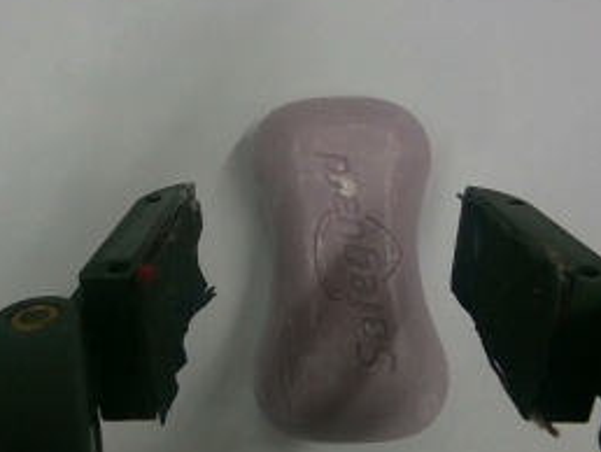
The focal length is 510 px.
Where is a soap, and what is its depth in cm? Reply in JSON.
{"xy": [352, 357], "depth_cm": 12.3}
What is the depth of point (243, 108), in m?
0.169
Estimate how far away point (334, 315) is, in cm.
12.5
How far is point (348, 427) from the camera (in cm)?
12.5
